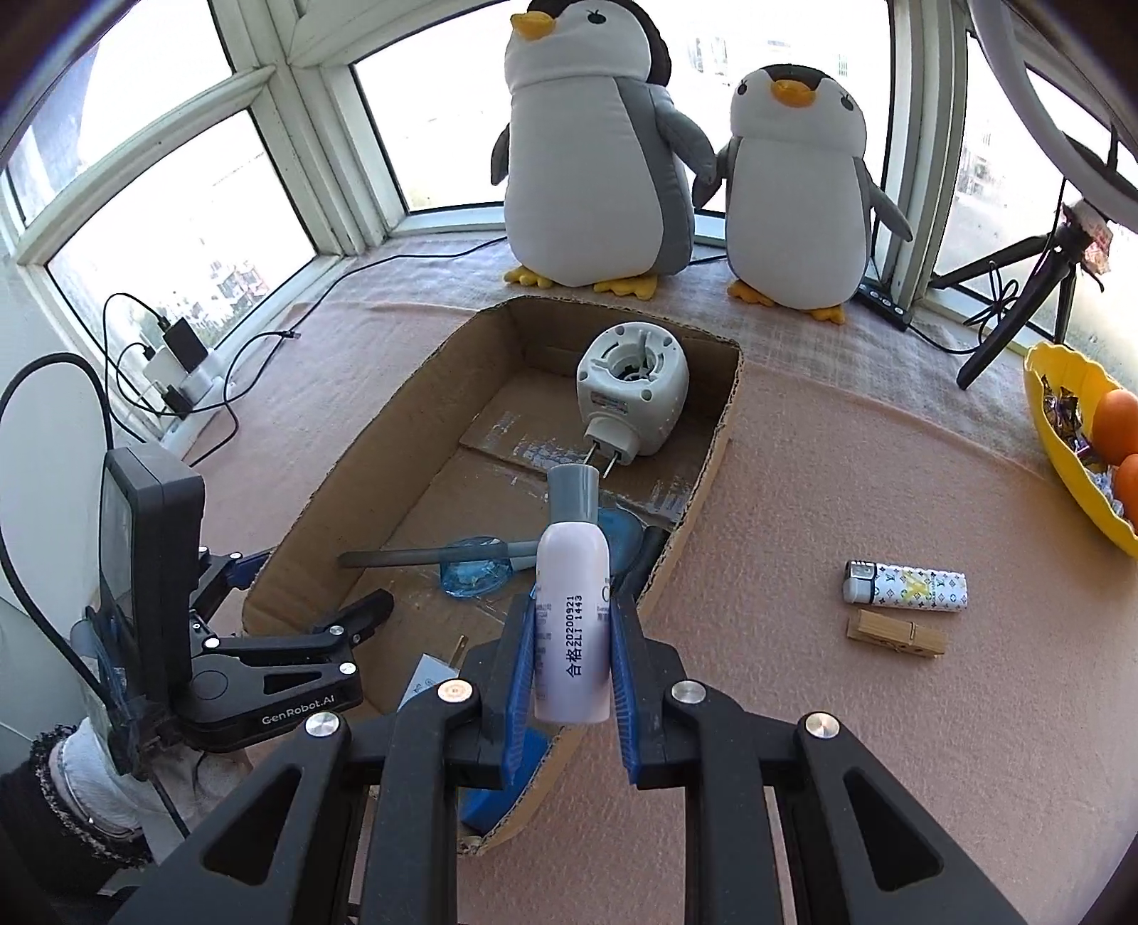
Query: A list sorted from nearest to farthest from the camera puts the wooden clothespin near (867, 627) before the white bottle near (570, 595). Is that order wrong or correct?
A: wrong
B: correct
Result: A
Query: Which side of the white bottle near (570, 595), left or right in the camera view, faces away from the wooden clothespin?
A: right
B: left
Result: B
Query: Dragging both straight at the camera, does the wooden clothespin reach it after the white bottle near (570, 595)?
A: yes
B: no
Result: A
Query: To centre the patterned lighter, which direction would be counterproductive to pan, left or right?
A: left
B: right
Result: A
Query: Would the white bottle near (570, 595) have to shift left in the image to move horizontally toward the patterned lighter?
A: no
B: yes
Result: A
Query: If you faced the camera, which of your ears, left or right, would be farther from the wooden clothespin?
A: right
B: left
Result: A
